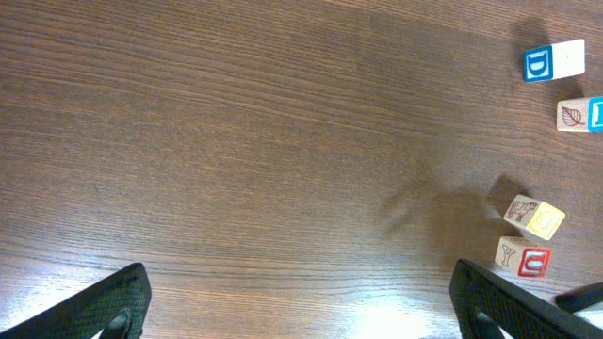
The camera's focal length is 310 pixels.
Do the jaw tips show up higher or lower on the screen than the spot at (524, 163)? Lower
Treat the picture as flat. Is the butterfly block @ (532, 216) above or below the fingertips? Above
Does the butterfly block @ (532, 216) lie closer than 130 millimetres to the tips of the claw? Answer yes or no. No
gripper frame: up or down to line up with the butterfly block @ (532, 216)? Down
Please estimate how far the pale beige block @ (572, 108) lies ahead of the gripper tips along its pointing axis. Roughly 217 millimetres
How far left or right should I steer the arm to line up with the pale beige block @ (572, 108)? Right 259 millimetres
